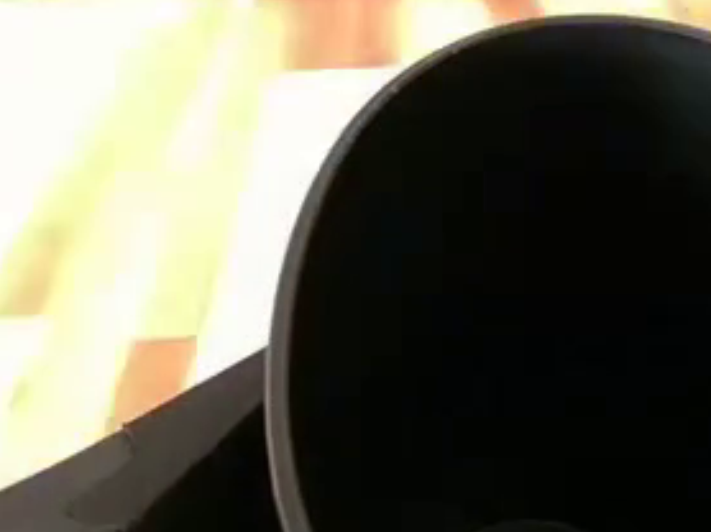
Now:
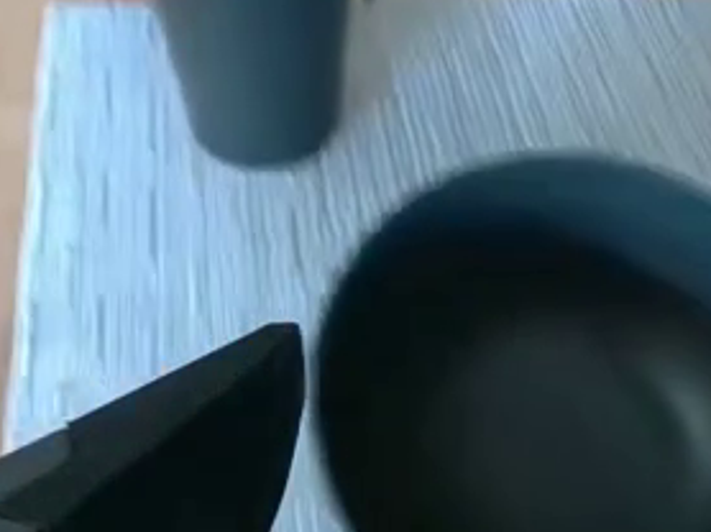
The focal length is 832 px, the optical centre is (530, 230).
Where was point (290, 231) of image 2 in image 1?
hidden
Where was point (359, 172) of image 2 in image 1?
hidden
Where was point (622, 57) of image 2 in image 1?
hidden
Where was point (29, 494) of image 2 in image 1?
on the gripper
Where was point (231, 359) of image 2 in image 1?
on the gripper
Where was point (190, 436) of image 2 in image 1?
on the gripper
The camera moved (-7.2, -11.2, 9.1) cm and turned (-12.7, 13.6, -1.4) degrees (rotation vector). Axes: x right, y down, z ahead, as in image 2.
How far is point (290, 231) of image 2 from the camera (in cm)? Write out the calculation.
Same point in image 1: hidden, so can't triangulate
Estimated depth ≈ 31.3 cm
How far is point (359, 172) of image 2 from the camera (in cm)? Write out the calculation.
Same point in image 1: hidden, so can't triangulate
Estimated depth ≈ 33.5 cm
